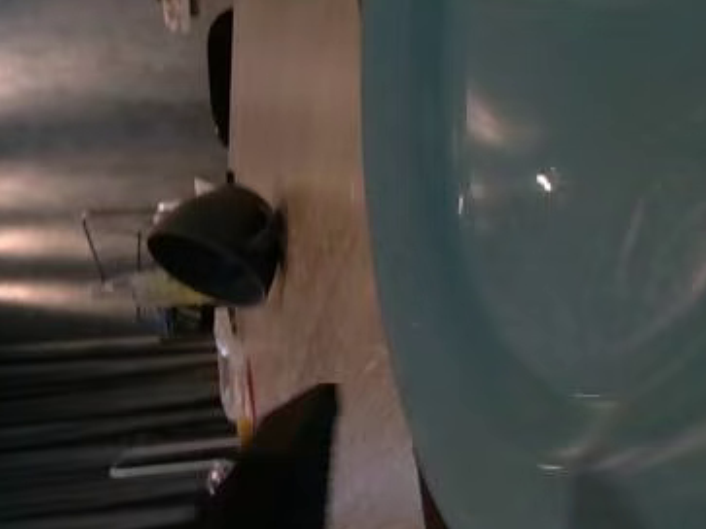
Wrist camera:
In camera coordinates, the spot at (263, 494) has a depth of 79 mm.
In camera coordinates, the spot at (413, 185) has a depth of 208 mm.
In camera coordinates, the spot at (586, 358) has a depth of 133 mm.
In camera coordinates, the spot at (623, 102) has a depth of 120 mm.
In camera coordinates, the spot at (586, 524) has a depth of 116 mm.
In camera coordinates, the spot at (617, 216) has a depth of 123 mm.
